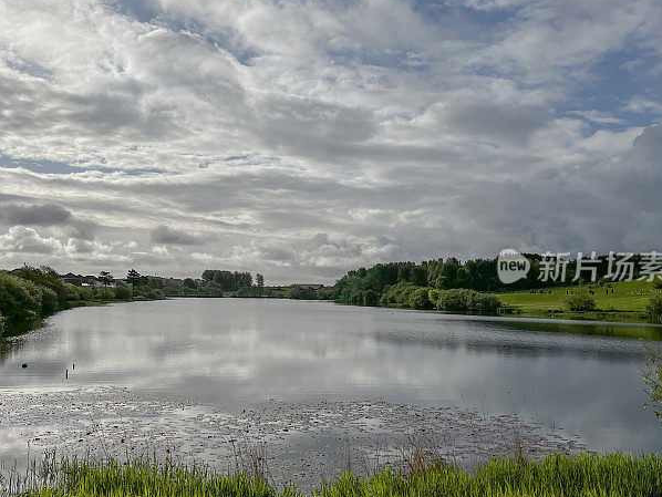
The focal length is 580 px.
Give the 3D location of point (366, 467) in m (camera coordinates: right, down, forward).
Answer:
(1.01, 6.21, 16.33)

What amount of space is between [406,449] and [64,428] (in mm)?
12087

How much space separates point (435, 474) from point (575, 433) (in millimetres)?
11727

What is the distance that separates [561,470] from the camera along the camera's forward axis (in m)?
13.8

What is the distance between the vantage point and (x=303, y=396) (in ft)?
91.0

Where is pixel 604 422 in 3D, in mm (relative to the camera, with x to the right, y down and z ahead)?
(11319, 7231, 24518)

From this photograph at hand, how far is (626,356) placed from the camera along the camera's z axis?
152ft

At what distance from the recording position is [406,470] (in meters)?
15.4

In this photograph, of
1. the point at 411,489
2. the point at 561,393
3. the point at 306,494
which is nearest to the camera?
the point at 411,489

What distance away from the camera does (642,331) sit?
233ft

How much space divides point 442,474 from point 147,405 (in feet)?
51.4

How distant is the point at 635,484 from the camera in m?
13.1

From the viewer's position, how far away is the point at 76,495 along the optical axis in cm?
1123

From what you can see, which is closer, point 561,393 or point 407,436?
point 407,436

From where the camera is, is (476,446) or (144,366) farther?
(144,366)

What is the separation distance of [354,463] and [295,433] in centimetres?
386

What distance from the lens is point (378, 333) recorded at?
6649 centimetres

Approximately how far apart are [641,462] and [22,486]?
15255 mm

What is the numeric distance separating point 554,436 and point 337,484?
12.7 meters

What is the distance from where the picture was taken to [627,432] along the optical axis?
22.8 meters

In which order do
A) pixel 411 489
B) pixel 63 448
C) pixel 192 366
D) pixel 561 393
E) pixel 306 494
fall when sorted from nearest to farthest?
pixel 411 489, pixel 306 494, pixel 63 448, pixel 561 393, pixel 192 366

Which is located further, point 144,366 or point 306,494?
point 144,366

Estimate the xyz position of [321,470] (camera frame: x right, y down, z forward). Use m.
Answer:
(-0.27, 6.15, 15.84)
